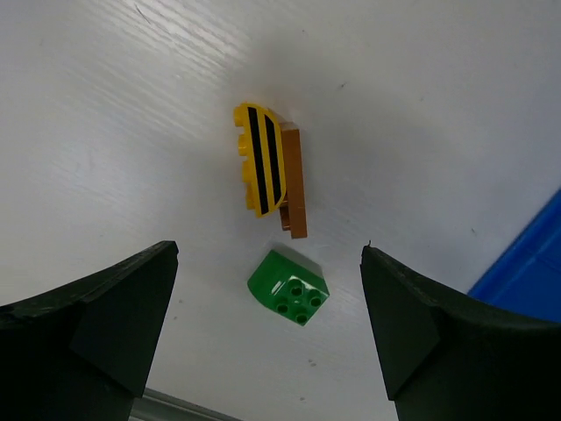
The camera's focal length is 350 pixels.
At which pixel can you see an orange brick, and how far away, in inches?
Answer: (295, 183), 8 in
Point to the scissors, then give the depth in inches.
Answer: This photo doesn't show any scissors.
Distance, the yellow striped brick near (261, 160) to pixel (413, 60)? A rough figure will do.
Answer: 4 in
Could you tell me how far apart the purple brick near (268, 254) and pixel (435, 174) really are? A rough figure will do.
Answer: The camera can't see the purple brick from here.
